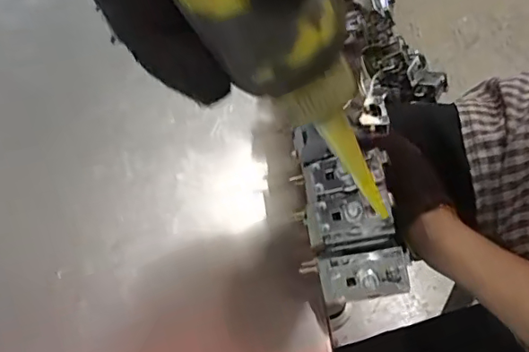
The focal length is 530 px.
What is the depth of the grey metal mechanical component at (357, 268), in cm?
27.6
